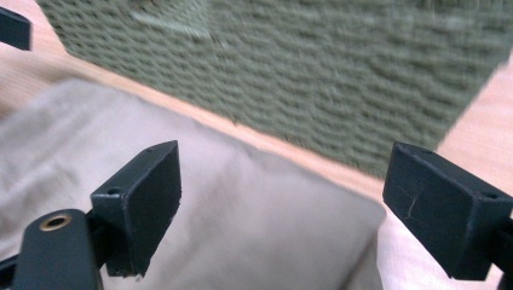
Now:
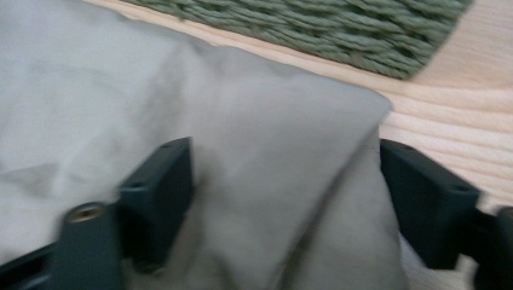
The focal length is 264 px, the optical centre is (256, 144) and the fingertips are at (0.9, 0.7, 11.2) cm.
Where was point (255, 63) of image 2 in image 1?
[289, 166]
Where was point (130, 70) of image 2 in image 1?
[204, 169]
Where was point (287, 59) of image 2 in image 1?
[312, 161]
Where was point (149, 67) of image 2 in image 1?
[216, 166]
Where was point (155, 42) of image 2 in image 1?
[220, 147]
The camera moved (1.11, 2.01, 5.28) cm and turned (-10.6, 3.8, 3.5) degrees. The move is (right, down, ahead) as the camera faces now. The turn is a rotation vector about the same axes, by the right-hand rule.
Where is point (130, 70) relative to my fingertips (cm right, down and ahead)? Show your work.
Same point in image 1: (204, 169)
Lens distortion: small
With the camera's turn undone = (204, 169) rotated by (10.6, -3.8, -3.5) degrees = (186, 124)
Disparity in x = 186 - 130 = 56 px
Pixels from centre = 186 - 256 = -70 px
Depth = (focal length × move right - pixels from centre × move ahead) / disparity = (264 × 1.11 - (-70) × 5.28) / 56 = (293.04 - (-369.6)) / 56 = 662.64 / 56 = 11.8 cm
Right of the camera = (x - centre x) × depth / focal length = (130 - 256) × 11.8 / 264 = -5.6 cm
Down from the camera = (y - centre y) × depth / focal length = (70 - 144) × 11.8 / 264 = -3.3 cm
Offset = (right, down, depth) - fingertips = (-5.6, -3.3, 11.8) - (0.9, 0.7, 11.2) = (-6.5, -4.0, 0.6) cm
Between the fingers? no
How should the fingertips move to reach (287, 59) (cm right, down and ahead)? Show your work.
Same point in image 1: (312, 161)
Lens distortion: small
With the camera's turn undone = (312, 161) rotated by (10.6, -3.8, -3.5) degrees = (294, 109)
Disparity in y = 109 - 59 = 50 px
Pixels from centre = 109 - 144 = -35 px
Depth = (focal length × move down - pixels from centre × move ahead) / disparity = (264 × 2.01 - (-35) × 5.28) / 50 = (530.64 - (-184.8)) / 50 = 715.44 / 50 = 14.3 cm
Right of the camera = (x - centre x) × depth / focal length = (287 - 256) × 14.3 / 264 = 1.7 cm
Down from the camera = (y - centre y) × depth / focal length = (59 - 144) × 14.3 / 264 = -4.6 cm
Offset = (right, down, depth) - fingertips = (1.7, -4.6, 14.3) - (0.9, 0.7, 11.2) = (0.8, -5.3, 3.1) cm
Between the fingers? no
